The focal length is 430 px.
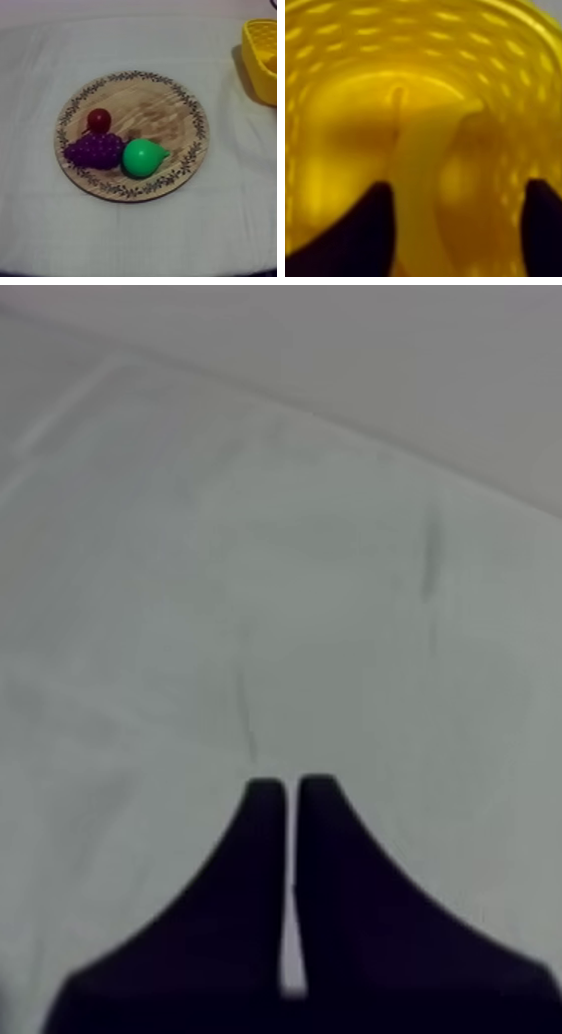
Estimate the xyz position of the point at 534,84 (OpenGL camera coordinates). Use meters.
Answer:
(0.064, 0.031, -0.240)

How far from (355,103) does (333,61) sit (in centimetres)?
3.8

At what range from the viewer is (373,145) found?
285 millimetres

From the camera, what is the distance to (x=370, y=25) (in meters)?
0.238

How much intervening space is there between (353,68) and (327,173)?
71mm

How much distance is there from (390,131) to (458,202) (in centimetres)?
6.6

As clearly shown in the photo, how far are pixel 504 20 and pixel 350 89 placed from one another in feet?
0.374

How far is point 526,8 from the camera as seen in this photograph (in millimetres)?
216

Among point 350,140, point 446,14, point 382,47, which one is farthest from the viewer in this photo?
point 350,140

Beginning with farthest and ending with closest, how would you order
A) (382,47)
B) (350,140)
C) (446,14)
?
1. (350,140)
2. (382,47)
3. (446,14)

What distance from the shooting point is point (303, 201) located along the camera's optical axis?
26.2 centimetres

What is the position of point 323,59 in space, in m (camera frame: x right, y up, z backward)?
(-0.061, 0.047, -0.250)

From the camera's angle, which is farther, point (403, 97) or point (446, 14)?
point (403, 97)

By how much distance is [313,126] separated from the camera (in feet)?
0.893

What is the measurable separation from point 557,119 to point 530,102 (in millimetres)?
26

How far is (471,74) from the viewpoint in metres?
0.275

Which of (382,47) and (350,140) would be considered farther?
(350,140)

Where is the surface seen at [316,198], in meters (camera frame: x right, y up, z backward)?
(-0.070, -0.039, -0.269)

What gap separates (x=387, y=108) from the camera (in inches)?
11.37

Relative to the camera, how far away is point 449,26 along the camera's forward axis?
0.243m

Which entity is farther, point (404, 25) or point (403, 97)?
point (403, 97)

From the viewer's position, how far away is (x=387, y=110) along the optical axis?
0.289 metres

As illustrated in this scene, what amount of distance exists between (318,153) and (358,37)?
0.266 feet
